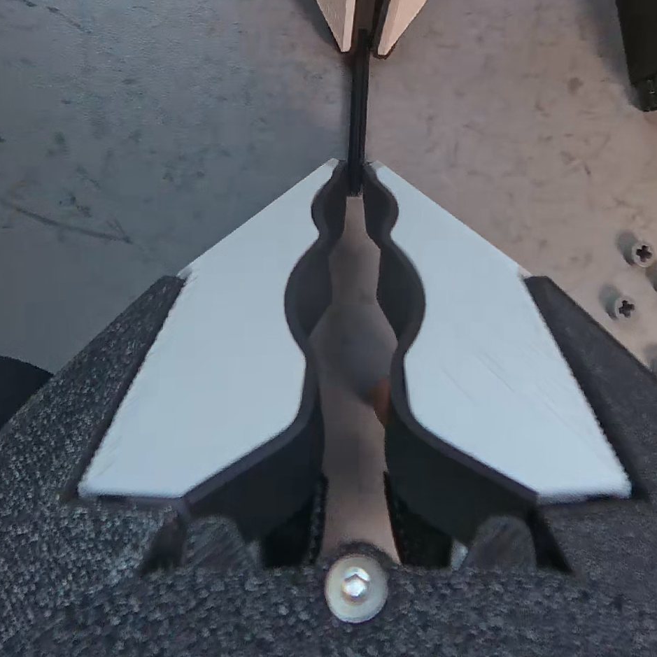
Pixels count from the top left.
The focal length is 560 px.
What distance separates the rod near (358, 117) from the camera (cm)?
around 14.5 centimetres
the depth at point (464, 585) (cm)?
around 5.6 centimetres
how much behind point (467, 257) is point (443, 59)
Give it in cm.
around 5.1 centimetres
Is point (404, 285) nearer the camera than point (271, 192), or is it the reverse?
point (404, 285)
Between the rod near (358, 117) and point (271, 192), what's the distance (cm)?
around 3.1 centimetres
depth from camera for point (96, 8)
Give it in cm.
around 14.1 centimetres
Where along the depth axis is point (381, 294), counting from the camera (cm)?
around 11.7 centimetres
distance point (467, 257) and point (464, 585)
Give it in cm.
around 5.6 centimetres
